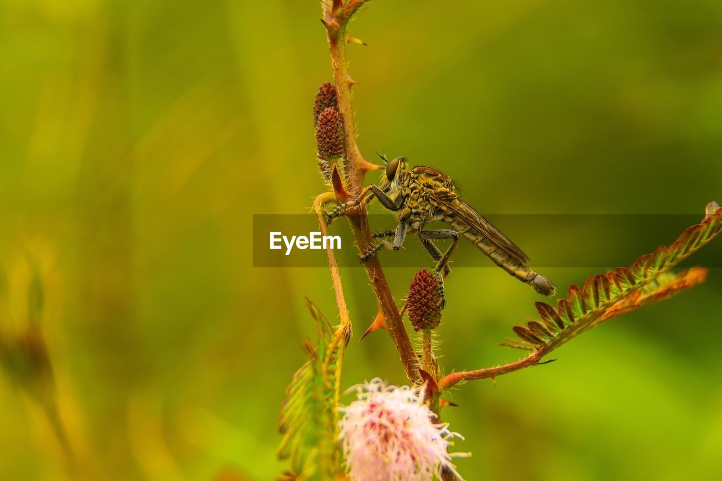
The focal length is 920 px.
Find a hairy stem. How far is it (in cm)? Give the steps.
Pixel: (332, 257)
Opposite edges: (320, 195), (348, 328)
Apparent size = sqrt((348 - 320)^2 + (328 - 195)^2) = 136 px
Real size: about 1.5 cm
Distance from the camera = focal length * real size / apparent size = 920 * 1.5 / 136 = 10.1 cm
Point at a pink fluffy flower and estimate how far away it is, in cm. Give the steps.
Pixel: (392, 435)
Opposite edges: (339, 408), (461, 477)
Apparent size = sqrt((461 - 339)^2 + (477 - 408)^2) = 140 px
Real size: about 1.4 cm
Distance from the camera = focal length * real size / apparent size = 920 * 1.4 / 140 = 9.2 cm
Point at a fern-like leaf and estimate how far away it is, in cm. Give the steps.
Pixel: (314, 404)
Opposite edges: (304, 478), (320, 310)
Apparent size = sqrt((320 - 304)^2 + (478 - 310)^2) = 169 px
Real size: about 1.5 cm
Distance from the camera = focal length * real size / apparent size = 920 * 1.5 / 169 = 8.2 cm
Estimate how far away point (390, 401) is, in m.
0.095
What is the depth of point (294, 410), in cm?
8.1
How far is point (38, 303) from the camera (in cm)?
13.5
